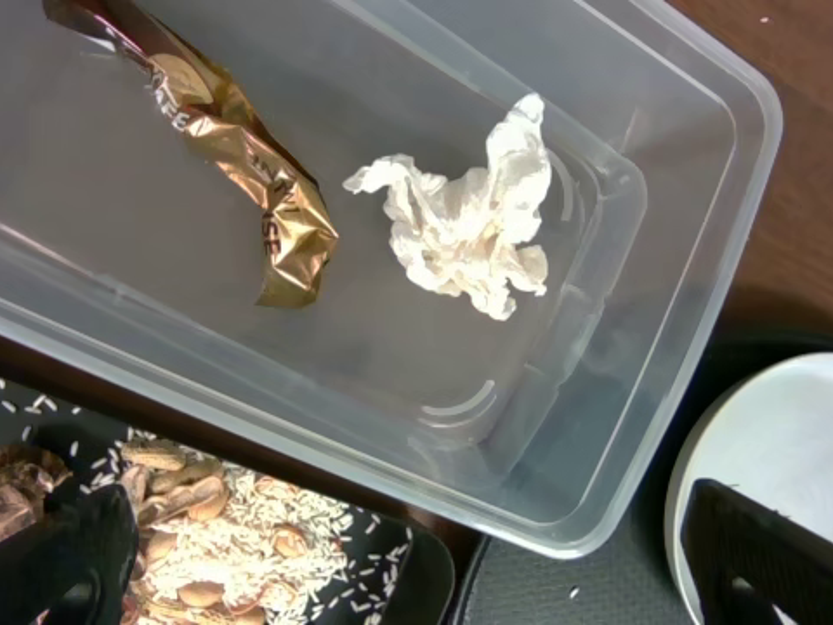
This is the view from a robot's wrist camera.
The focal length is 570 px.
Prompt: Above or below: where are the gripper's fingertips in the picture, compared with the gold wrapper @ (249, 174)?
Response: Below.

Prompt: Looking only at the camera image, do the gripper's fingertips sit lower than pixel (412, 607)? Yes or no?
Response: No.

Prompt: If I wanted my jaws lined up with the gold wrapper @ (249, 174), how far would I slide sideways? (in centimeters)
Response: 6.9cm left.

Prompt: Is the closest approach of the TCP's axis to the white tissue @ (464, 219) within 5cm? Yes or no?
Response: Yes.

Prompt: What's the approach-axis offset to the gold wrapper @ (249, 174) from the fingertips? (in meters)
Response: 0.169m.

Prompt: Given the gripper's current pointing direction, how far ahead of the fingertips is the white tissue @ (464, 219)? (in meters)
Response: 0.163m.

